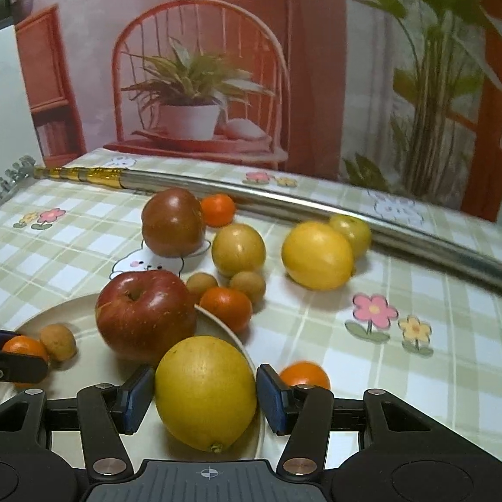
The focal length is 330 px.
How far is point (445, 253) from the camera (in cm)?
26.2
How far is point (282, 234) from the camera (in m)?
0.333
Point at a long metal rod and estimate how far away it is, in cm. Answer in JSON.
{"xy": [421, 248], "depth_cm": 27.5}
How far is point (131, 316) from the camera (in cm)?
18.4
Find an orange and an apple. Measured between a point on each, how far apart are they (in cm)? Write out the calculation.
Orange: pixel (228, 304), depth ≈ 22.4 cm
Apple: pixel (144, 312), depth ≈ 18.4 cm
Gap across the image ≈ 5.1 cm
Depth gap = 22.4 - 18.4 = 4.0 cm
Straight-line distance = sqrt(gap across the image^2 + depth gap^2) = sqrt(5.1^2 + 4.0^2) = 6.5 cm
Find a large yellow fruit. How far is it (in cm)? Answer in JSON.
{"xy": [204, 381], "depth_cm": 12.8}
